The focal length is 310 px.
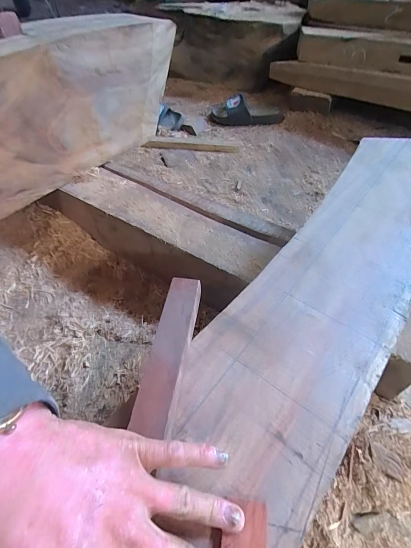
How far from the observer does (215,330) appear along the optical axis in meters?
0.319

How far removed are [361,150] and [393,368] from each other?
14.79 inches

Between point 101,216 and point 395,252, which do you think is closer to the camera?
point 395,252

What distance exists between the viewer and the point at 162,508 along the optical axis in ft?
0.630

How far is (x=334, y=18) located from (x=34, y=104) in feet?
3.695

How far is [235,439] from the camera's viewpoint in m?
0.255

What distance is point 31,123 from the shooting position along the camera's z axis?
536mm

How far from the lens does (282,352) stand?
0.303 metres

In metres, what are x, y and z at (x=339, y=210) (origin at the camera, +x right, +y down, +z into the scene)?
(0.192, -0.092, 0.438)

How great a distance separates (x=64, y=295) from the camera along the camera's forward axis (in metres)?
0.599

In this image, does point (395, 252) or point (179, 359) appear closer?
point (179, 359)

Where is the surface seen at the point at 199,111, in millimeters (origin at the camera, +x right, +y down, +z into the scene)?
(-22, -649, 1219)

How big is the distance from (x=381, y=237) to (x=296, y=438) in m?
0.285

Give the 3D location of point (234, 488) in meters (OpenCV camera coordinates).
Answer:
(0.022, 0.164, 0.233)

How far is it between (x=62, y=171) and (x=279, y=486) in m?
0.635

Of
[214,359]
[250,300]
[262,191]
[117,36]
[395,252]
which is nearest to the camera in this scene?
[214,359]

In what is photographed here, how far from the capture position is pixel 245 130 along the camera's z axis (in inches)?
42.62

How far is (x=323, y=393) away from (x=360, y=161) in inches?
16.27

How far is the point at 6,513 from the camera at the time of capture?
0.142m

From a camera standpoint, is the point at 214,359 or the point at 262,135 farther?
the point at 262,135

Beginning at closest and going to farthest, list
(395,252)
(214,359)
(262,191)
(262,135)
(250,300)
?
(214,359), (250,300), (395,252), (262,191), (262,135)

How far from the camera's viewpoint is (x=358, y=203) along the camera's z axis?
44.7cm

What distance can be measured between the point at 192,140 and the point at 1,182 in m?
0.634
